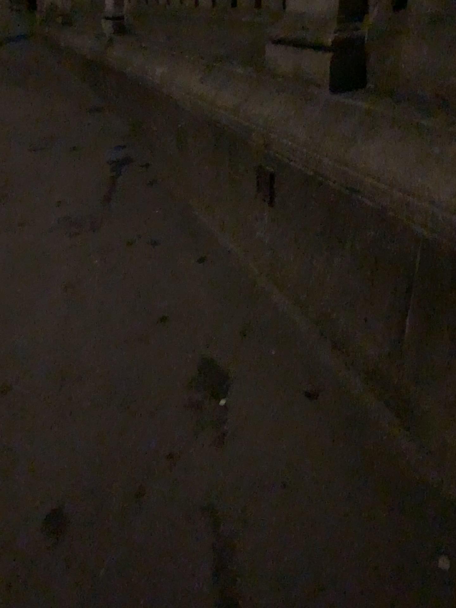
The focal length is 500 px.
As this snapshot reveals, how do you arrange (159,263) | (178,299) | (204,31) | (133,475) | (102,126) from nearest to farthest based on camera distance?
(133,475), (178,299), (159,263), (204,31), (102,126)

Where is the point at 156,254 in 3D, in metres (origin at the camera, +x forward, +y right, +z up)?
(2.47, -0.35, 0.21)

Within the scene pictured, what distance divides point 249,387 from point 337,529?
553 millimetres

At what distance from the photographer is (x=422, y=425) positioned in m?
1.37

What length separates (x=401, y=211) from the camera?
1184 millimetres

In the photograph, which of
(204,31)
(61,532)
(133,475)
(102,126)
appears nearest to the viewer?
(61,532)

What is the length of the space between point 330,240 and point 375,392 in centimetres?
48

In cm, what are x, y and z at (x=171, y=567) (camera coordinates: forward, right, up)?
(123, -14, -66)

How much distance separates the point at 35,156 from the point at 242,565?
11.3ft

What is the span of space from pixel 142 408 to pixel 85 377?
0.90 ft

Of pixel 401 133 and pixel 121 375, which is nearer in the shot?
pixel 401 133

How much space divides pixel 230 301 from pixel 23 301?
36.2 inches

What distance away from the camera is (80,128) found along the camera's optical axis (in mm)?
4309

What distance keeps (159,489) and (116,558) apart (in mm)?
213

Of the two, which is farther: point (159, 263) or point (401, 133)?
point (159, 263)

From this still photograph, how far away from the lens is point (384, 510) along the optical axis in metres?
1.31

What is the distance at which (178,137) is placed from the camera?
2.76 meters

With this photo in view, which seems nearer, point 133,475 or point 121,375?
point 133,475

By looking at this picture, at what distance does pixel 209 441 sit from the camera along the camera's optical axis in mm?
1533

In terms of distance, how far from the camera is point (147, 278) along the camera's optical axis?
230cm

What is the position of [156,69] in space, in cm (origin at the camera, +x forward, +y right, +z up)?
(291, -41, 132)

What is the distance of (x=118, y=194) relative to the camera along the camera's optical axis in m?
3.09

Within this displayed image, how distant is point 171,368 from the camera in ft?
5.92
